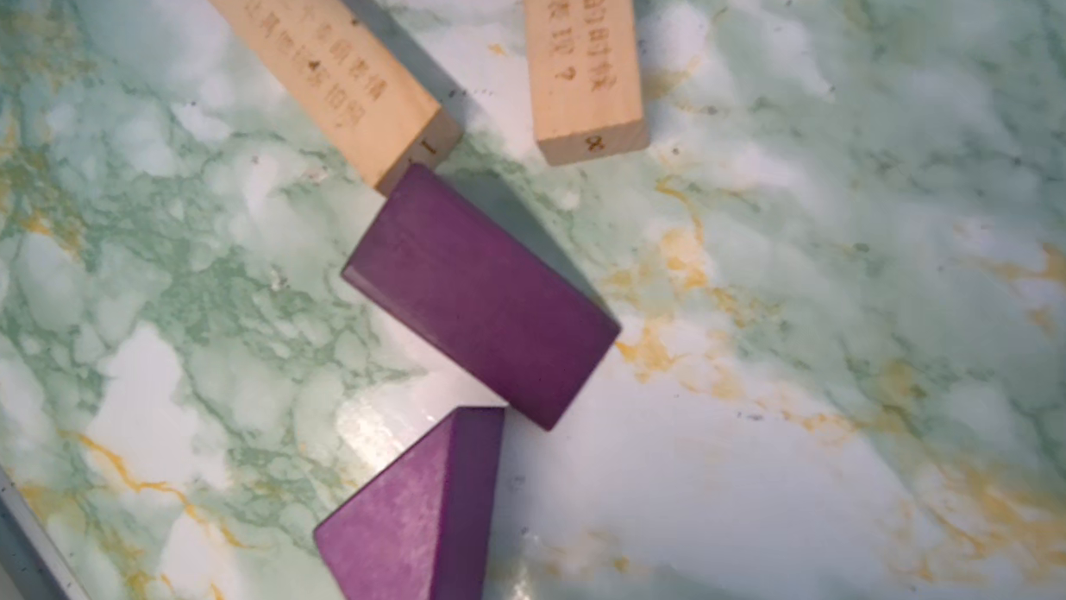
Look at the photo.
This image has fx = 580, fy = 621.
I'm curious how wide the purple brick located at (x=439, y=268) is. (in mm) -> ~29 mm.
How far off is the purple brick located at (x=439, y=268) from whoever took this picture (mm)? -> ~130 mm.
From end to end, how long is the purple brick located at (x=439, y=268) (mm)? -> ~58 mm.
